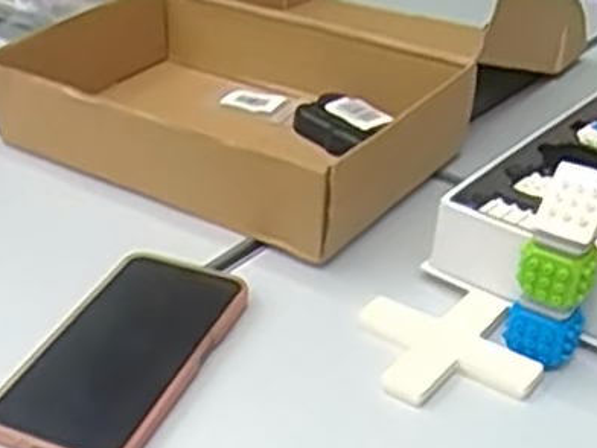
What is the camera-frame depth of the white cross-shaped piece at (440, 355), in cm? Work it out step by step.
Opposite edges: (380, 378), (543, 367)
Actual span across the line of sight ≈ 9.2 cm
Span in pixels = √((543 - 380)² + (378 - 367)²) = 163 px
Focal length ≈ 960 px
Depth = focal length × actual span / span in pixels = 960 × 9.2 / 163 = 54.2 cm
